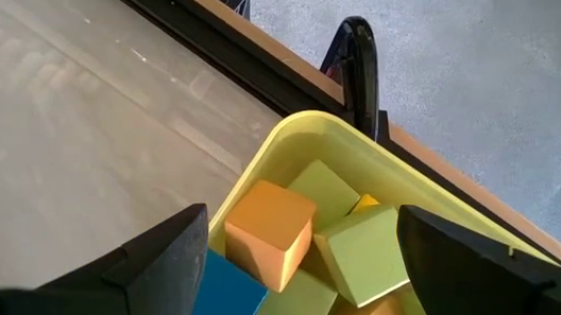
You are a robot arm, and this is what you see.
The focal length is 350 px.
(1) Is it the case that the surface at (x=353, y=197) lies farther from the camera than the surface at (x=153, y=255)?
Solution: Yep.
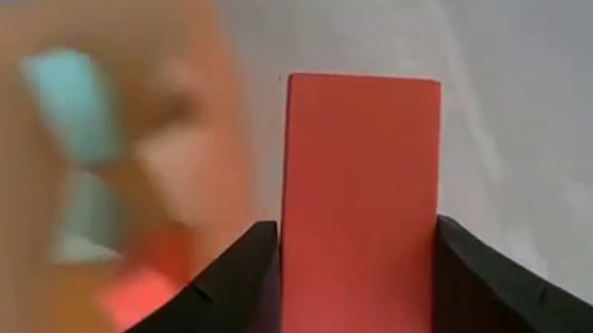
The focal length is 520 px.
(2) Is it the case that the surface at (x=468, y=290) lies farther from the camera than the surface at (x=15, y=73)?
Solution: Nope.
